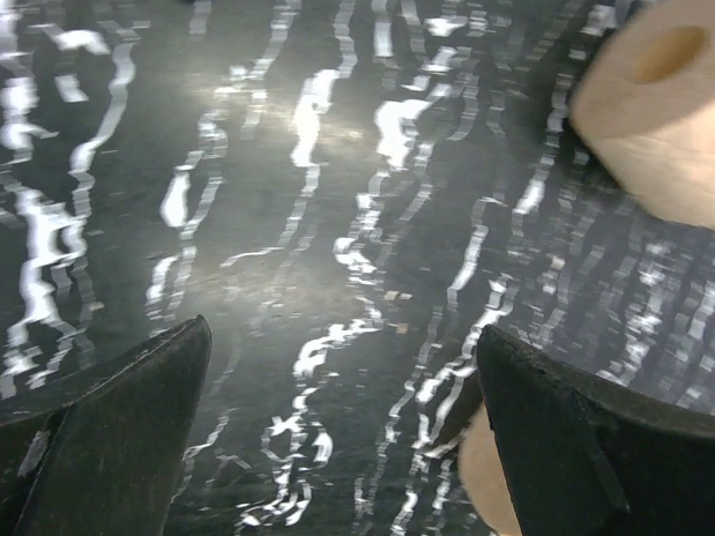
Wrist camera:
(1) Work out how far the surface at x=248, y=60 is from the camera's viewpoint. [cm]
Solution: I'd say 22.0 centimetres.
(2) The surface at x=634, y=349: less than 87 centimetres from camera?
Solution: yes
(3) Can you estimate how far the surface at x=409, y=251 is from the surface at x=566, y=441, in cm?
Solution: ~21.4 centimetres
